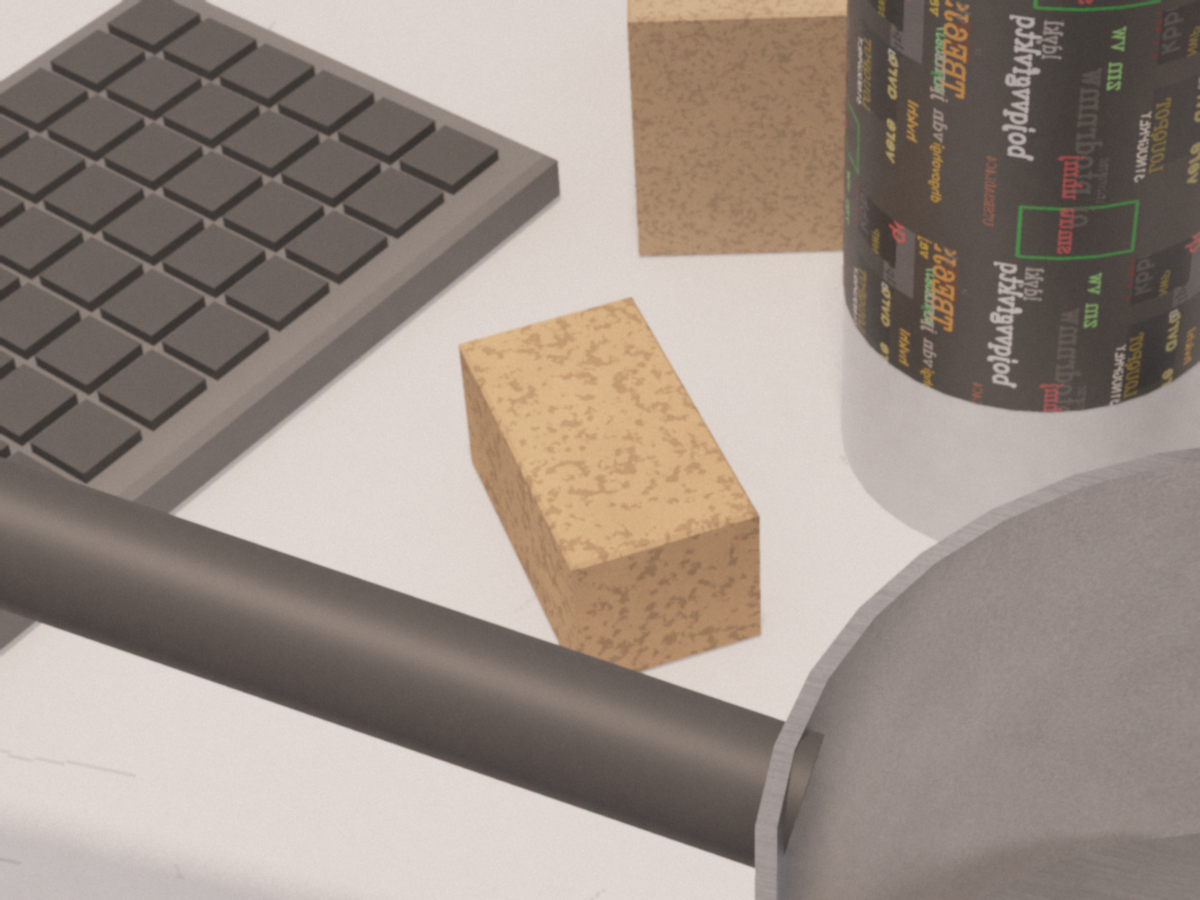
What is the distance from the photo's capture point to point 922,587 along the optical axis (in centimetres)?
41.4

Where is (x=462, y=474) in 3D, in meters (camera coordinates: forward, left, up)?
(0.570, 0.029, -0.005)

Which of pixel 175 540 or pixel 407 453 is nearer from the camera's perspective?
pixel 175 540

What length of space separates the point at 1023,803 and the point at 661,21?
0.632 ft

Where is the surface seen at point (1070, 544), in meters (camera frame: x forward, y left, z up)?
(0.431, -0.074, -0.015)

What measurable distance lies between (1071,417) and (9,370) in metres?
0.223

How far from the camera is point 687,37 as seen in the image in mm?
576

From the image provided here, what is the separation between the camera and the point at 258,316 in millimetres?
586

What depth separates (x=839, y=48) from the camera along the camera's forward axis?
1.895 feet

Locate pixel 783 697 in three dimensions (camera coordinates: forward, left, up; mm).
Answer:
(522, -35, -47)

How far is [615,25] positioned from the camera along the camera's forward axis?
26.95 inches

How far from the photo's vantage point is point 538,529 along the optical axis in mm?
521

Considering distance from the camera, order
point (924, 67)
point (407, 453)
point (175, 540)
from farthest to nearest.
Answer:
1. point (407, 453)
2. point (924, 67)
3. point (175, 540)

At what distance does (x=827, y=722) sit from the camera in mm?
404

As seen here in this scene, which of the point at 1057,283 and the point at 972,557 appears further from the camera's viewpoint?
the point at 1057,283

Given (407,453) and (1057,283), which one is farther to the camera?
(407,453)

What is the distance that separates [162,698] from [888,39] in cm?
18.7

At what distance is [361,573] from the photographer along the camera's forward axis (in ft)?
1.807

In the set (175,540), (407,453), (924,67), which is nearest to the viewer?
(175,540)

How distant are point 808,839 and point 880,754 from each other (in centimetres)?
2.6

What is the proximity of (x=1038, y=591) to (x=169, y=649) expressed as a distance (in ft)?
0.450

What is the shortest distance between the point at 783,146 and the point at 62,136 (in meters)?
0.169

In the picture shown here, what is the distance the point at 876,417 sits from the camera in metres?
0.543
